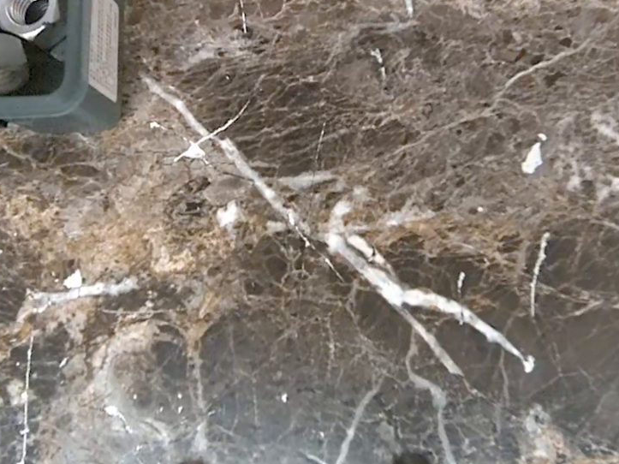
### Find the distance between pixel 567,153 and the camera. (in mm) No need to be exact. Digits only.
208

### Tell me the distance from the camera to pixel 161,16. (in mm) No need to be exact. Digits only.
221

### What is the depth value of pixel 279,201 in mm? No need to be exact. Digits only.
214

### Please verify whether the lens is less than 100 mm from pixel 467,209. Answer yes or no.
no

